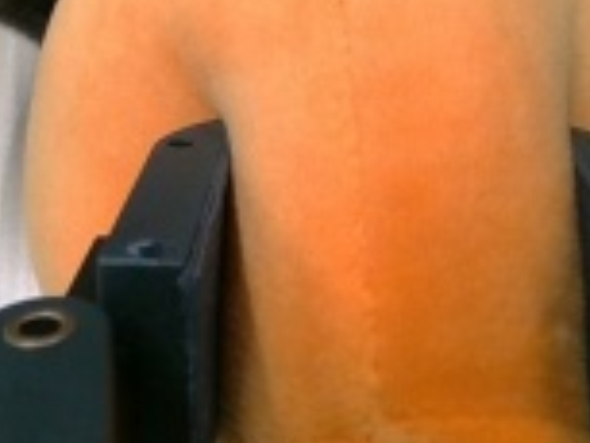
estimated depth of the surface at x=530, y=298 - 8.3 cm
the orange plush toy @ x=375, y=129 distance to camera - 8.3 cm
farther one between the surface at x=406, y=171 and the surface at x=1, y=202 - the surface at x=1, y=202
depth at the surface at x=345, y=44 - 8.5 cm
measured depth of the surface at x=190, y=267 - 7.2 cm
